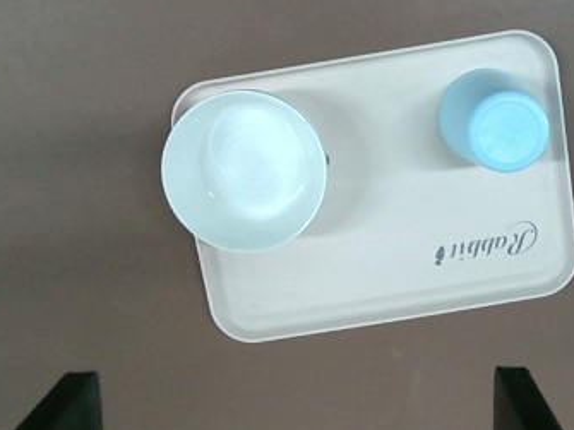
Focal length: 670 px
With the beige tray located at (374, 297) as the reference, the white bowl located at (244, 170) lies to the left in the picture.
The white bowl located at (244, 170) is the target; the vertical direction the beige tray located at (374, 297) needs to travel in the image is up.
